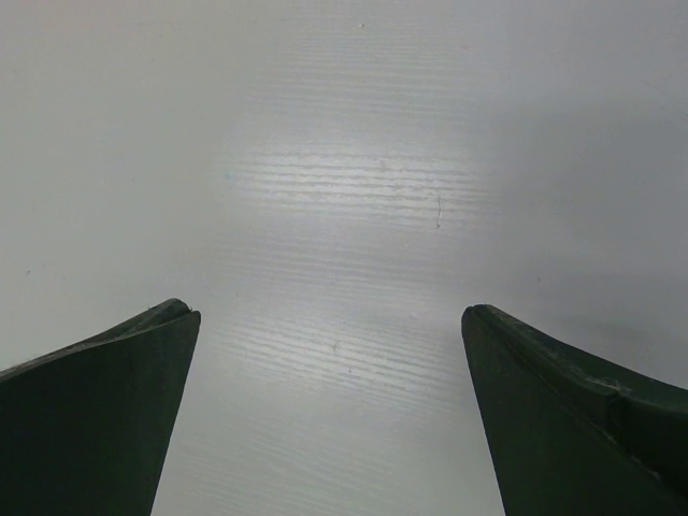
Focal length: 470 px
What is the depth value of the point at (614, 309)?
~24.5cm.
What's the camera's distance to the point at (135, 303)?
~33.0cm.
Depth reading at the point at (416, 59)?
~26.9cm.
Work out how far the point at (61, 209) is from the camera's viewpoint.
~34.5cm.
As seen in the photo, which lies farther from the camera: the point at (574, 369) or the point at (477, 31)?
The point at (477, 31).
